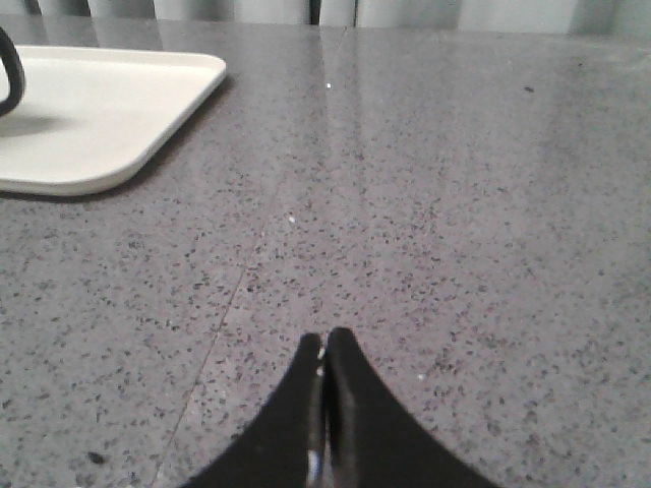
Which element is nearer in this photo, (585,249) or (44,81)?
(585,249)

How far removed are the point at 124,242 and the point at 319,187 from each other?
4.14 inches

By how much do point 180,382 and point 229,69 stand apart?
13.41 inches

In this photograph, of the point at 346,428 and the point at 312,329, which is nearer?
the point at 346,428

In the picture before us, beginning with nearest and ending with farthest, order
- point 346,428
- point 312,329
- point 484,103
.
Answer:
point 346,428
point 312,329
point 484,103

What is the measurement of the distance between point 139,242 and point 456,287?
14.5 centimetres

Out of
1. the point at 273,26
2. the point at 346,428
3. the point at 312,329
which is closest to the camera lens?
the point at 346,428

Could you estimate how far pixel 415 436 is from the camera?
0.235ft

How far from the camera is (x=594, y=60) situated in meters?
0.473

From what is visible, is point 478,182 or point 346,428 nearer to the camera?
point 346,428

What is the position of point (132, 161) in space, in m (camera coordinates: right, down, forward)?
(-0.102, -0.038, 0.272)

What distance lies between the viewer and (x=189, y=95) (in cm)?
38.5

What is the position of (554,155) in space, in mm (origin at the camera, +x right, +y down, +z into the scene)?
(144, -48, 313)

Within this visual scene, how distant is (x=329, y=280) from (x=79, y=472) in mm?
111

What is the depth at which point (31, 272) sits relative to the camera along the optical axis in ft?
0.714

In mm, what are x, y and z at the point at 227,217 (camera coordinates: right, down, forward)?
(-48, -8, 254)

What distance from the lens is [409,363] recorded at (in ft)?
0.584

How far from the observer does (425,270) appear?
22.0cm

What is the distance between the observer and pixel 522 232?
24.4 centimetres

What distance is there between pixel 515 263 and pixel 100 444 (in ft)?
0.577

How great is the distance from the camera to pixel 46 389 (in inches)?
6.62

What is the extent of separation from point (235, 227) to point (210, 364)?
8.5cm

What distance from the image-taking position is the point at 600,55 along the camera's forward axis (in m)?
0.485
